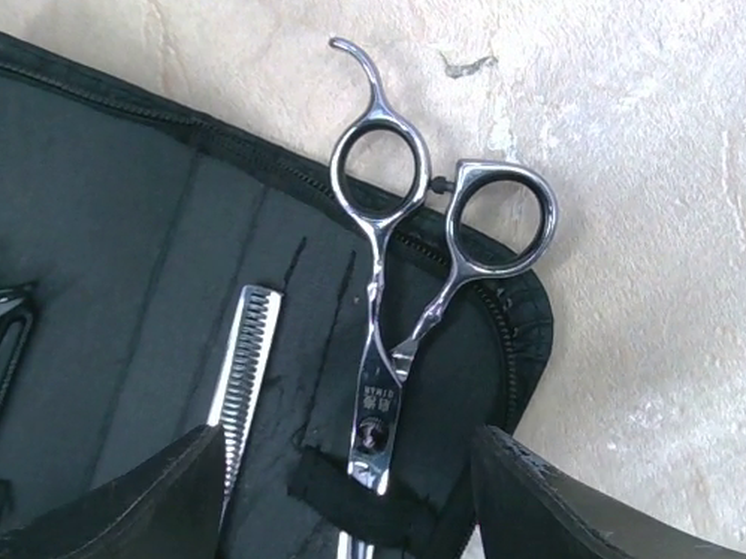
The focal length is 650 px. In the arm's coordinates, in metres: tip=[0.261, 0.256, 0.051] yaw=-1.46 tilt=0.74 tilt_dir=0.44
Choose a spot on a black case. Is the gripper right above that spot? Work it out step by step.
Black case: pixel (90, 195)
Going straight down, the gripper lands at: (373, 424)
Offset right in the image ≈ -0.079 m
Offset up in the image ≈ 0.061 m
Image right, in the arm's axes = (cos(yaw), sin(yaw)) = (cos(-1.46), sin(-1.46)) = (0.111, -0.994)
Image up, in the arm's axes = (-sin(yaw), cos(yaw)) = (0.994, 0.111)
Move = offset right × image right + offset up × image up = -0.079 × (0.111, -0.994) + 0.061 × (0.994, 0.111) = (0.052, 0.085) m
Goal = tip + move = (0.261, 0.256) + (0.052, 0.085) = (0.313, 0.341) m
Distance to move = √(0.052² + 0.085²) = 0.100 m
Lined up (within 0.02 m)? 0.100 ≥ 0.02, so no
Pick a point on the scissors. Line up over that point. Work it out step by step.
Scissors: pixel (384, 363)
Going straight down, the gripper lands at: (373, 424)
Offset right in the image ≈ 0.004 m
Offset up in the image ≈ 0.017 m
Image right, in the arm's axes = (cos(yaw), sin(yaw)) = (cos(-1.46), sin(-1.46)) = (0.111, -0.994)
Image up, in the arm's axes = (-sin(yaw), cos(yaw)) = (0.994, 0.111)
Move = offset right × image right + offset up × image up = 0.004 × (0.111, -0.994) + 0.017 × (0.994, 0.111) = (0.017, -0.002) m
Goal = tip + move = (0.261, 0.256) + (0.017, -0.002) = (0.278, 0.254) m
Distance to move = √(0.017² + (-0.002)²) = 0.017 m
Lined up before moving (within 0.02 m)? 0.017 < 0.02, so yes
